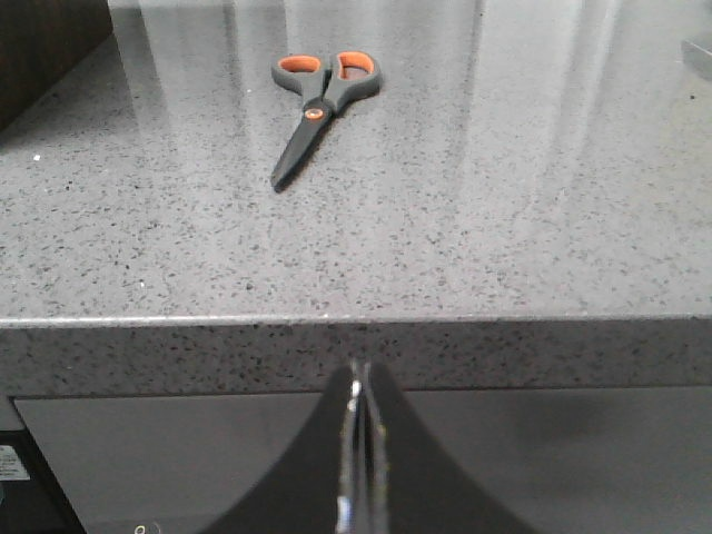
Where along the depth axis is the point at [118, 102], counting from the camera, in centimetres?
In camera coordinates, the point at [118, 102] has a depth of 35.5 centimetres.
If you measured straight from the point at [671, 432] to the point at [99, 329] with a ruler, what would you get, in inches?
The point at [671, 432] and the point at [99, 329] sit about 9.1 inches from each other.
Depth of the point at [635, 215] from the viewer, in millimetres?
From where the picture was taken, the point at [635, 215] is about 254 millimetres away.
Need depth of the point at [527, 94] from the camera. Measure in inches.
Looking through the camera, the point at [527, 94] is about 14.9 inches away.
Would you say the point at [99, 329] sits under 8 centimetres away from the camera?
no
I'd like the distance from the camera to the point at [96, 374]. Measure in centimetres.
The point at [96, 374] is at a depth of 20.7 centimetres.
